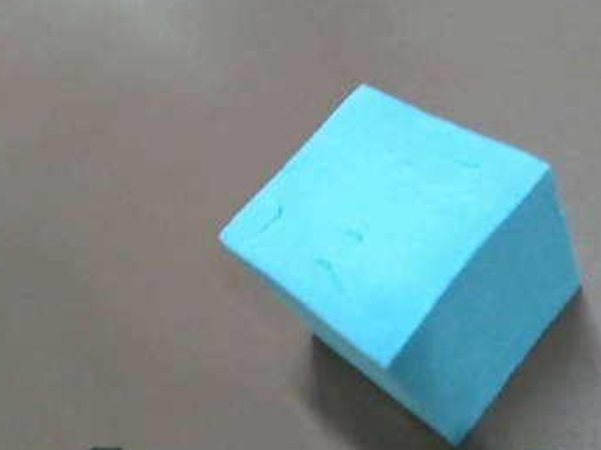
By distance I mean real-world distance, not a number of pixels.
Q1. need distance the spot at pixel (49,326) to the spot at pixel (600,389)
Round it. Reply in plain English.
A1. That's roughly 0.21 metres.

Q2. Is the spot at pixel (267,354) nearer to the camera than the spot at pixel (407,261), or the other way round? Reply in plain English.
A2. The spot at pixel (407,261) sits closer.

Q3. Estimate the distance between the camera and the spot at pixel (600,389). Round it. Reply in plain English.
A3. It's roughly 0.17 metres from the lens.

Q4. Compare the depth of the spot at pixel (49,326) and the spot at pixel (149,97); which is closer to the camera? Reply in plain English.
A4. The spot at pixel (49,326), by the look of it.

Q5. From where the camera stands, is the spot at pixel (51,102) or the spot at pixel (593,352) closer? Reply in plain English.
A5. The spot at pixel (593,352) is closest.

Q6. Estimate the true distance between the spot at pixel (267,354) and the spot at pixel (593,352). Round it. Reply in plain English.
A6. Best guess: 0.10 metres.

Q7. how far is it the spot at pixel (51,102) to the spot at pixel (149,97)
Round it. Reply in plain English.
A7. My estimate is 0.07 metres.

